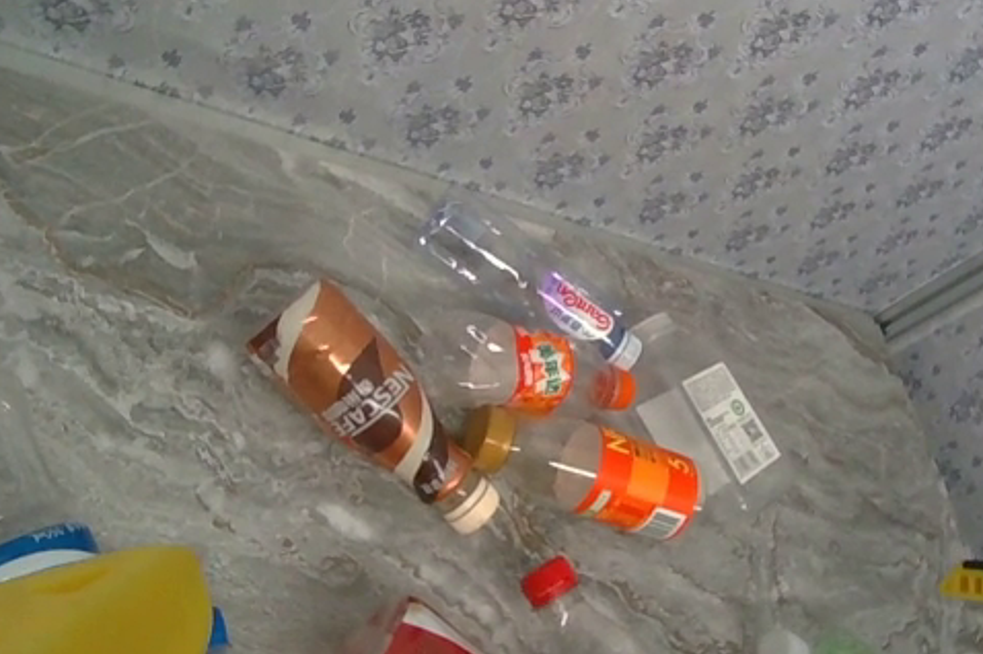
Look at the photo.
**Suppose each object is pasted where the other one was. Is the brown-labelled bottle seen at (362, 395) now to the left or right of the orange-labelled bottle seen at (630, 484)?
[1] right [2] left**
1

**Which is horizontally closer to the right edge of the image, the orange-labelled bottle seen at (630, 484) or the brown-labelled bottle seen at (362, 395)?
[1] the orange-labelled bottle [2] the brown-labelled bottle**
1

